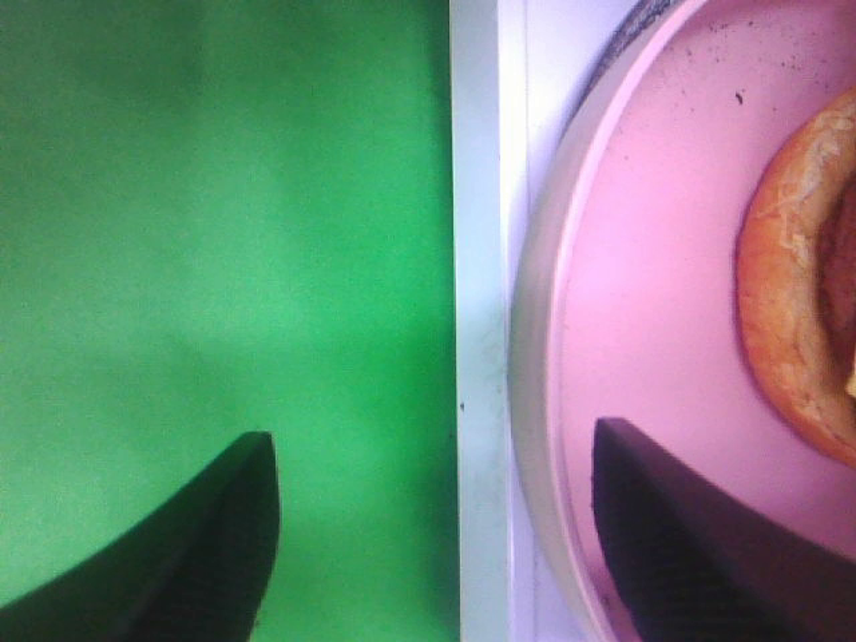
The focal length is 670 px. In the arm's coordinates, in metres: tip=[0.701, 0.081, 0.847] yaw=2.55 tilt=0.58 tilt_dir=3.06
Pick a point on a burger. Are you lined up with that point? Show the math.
Burger: at (803, 308)
Going straight down, the gripper lands at: (268, 373)
Error right in the image: about 0.120 m
Error up in the image: about 0.022 m
Image right, in the arm's axes = (cos(yaw), sin(yaw)) = (cos(2.55), sin(2.55)) = (-0.830, 0.558)
Image up, in the arm's axes = (-sin(yaw), cos(yaw)) = (-0.558, -0.830)
Move = error right * image right + error up * image up = 0.120 * (-0.830, 0.558) + 0.022 * (-0.558, -0.830) = (-0.112, 0.049) m
New position = tip + move = (0.701, 0.081) + (-0.112, 0.049) = (0.589, 0.130) m
Length of the move = sqrt((-0.112)^2 + 0.049^2) = 0.122 m
Lined up (within 0.02 m)? 0.122 >= 0.02, so no
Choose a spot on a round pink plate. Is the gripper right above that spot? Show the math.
Round pink plate: at (656, 268)
Going straight down, the gripper lands at: (268, 373)
Error right in the image: about 0.093 m
Error up in the image: about 0.032 m
Image right, in the arm's axes = (cos(yaw), sin(yaw)) = (cos(2.55), sin(2.55)) = (-0.830, 0.558)
Image up, in the arm's axes = (-sin(yaw), cos(yaw)) = (-0.558, -0.830)
Move = error right * image right + error up * image up = 0.093 * (-0.830, 0.558) + 0.032 * (-0.558, -0.830) = (-0.095, 0.025) m
New position = tip + move = (0.701, 0.081) + (-0.095, 0.025) = (0.606, 0.106) m
Length of the move = sqrt((-0.095)^2 + 0.025^2) = 0.098 m
Lined up (within 0.02 m)? 0.098 >= 0.02, so no
